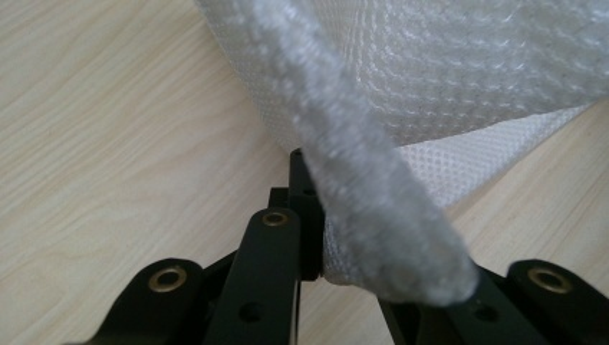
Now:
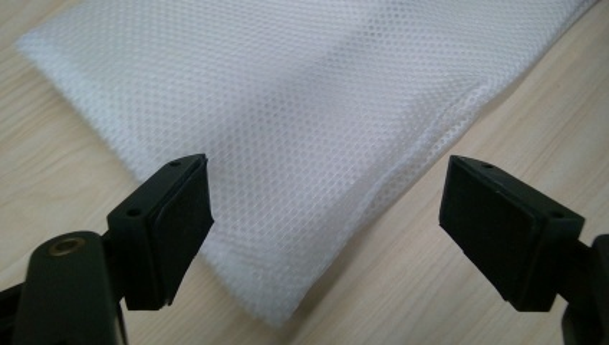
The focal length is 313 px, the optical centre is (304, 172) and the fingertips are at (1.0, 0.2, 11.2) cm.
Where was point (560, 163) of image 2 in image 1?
[598, 217]
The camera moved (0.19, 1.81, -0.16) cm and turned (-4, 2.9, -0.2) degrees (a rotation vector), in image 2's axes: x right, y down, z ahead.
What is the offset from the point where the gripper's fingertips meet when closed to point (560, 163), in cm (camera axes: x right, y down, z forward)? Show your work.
Match in image 1: (598, 217)
Lens distortion: small
Corrected for the turn = (598, 217) rotated by (4, -2.9, 0.2) degrees = (567, 194)
Shift in y = 194 - 163 = 31 px
Pixels from centre = 194 - 172 = 22 px
Depth = (focal length * move down - pixels from centre * move ahead) / shift = (313 * 1.81 - 22 * (-0.16)) / 31 = (566.53 - (-3.52)) / 31 = 570.05 / 31 = 18.4 cm
Right of the camera ≈ 15.2 cm
Down from the camera ≈ -0.6 cm
Offset = (right, down, depth) - fingertips = (15.2, -0.6, 18.4) - (1.0, 0.2, 11.2) = (14.2, -0.8, 7.2) cm
Would the fingertips close on that exact spot? no
